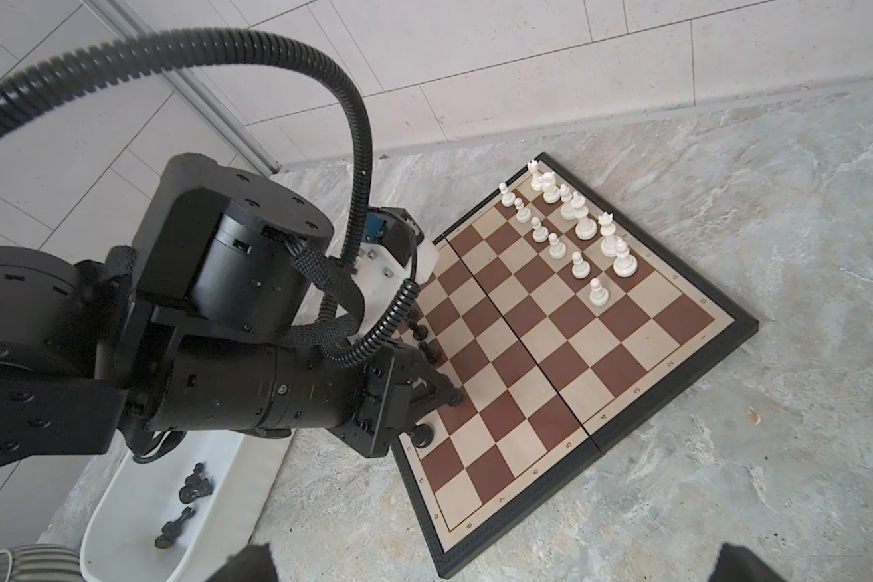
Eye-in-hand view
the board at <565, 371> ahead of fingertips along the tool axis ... 24.7 cm
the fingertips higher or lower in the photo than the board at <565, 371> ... lower
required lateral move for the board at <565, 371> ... right
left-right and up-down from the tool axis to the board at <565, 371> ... right: 6.4 cm, down: 11.5 cm
